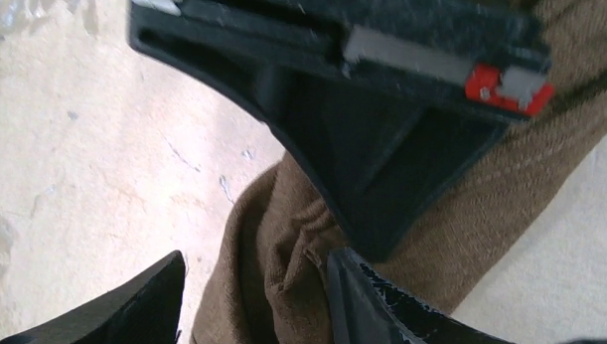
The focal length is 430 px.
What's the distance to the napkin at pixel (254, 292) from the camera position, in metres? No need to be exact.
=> I'd say 0.18 m.
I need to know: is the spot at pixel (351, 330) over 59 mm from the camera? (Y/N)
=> Y
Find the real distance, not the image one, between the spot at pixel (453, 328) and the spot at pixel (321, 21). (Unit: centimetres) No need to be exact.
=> I'd say 7 cm.
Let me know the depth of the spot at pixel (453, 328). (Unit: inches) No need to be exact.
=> About 3 in from the camera.
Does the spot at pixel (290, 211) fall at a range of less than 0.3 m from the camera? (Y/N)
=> Y
